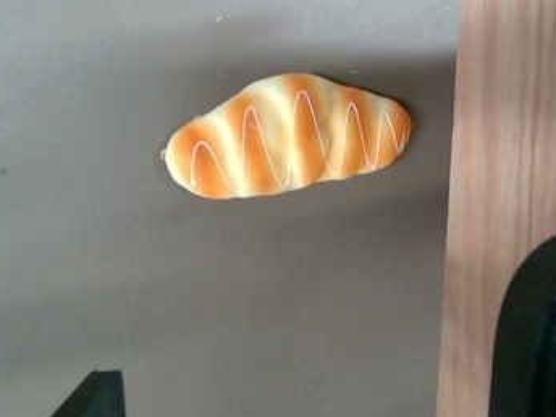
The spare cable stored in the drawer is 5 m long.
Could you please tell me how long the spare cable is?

5 m long.

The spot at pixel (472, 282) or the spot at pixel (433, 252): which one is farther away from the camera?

The spot at pixel (433, 252).

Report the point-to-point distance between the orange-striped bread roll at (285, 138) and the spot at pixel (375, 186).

8.0 centimetres.

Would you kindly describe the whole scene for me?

A bread-like item with orange and cream stripes and a thin white zigzag line lies on a plain grey surface. A strip of light wood grain runs along the right side. Dark parts, probably belonging to the gripper, show at the lower left and lower right.

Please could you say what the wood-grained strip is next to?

The wood-grained strip is next to the grey surface.

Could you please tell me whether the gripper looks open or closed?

The gripper looks open, with its dark parts well apart at the bottom edges of the view.

